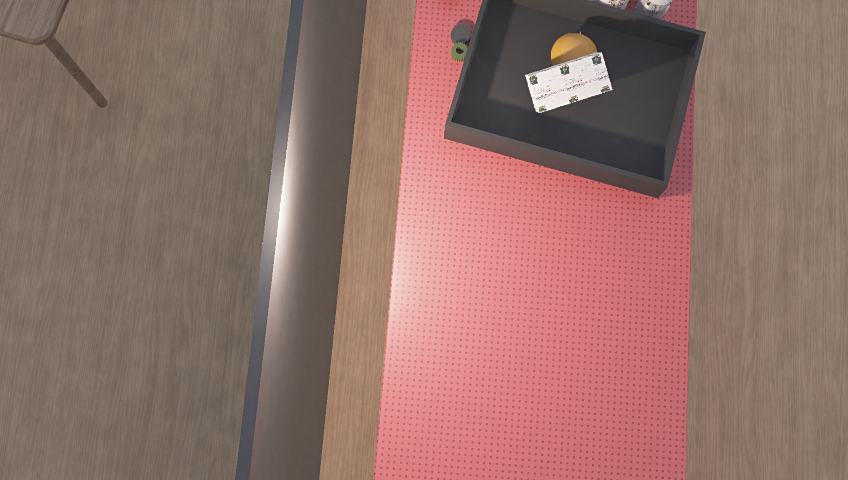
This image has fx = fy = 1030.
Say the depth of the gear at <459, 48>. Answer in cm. 191 centimetres.
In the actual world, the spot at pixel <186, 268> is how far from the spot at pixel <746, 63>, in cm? 159 centimetres.
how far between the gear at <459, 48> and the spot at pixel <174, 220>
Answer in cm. 111 centimetres.
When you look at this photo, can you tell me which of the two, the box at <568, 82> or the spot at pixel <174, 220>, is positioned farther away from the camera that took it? The spot at pixel <174, 220>.
